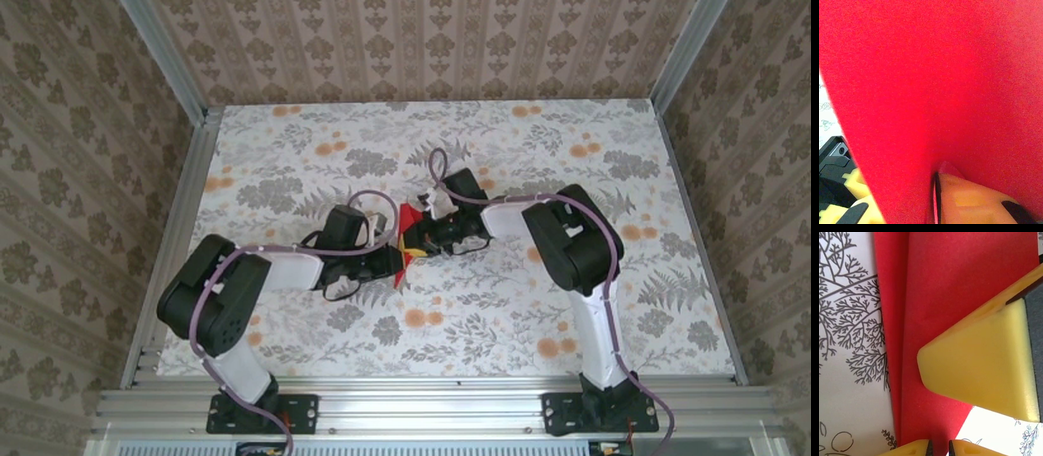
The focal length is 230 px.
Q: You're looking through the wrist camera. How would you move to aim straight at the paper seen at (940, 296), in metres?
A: left: 0.000 m and up: 0.058 m
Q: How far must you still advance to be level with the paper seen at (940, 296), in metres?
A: 0.019 m
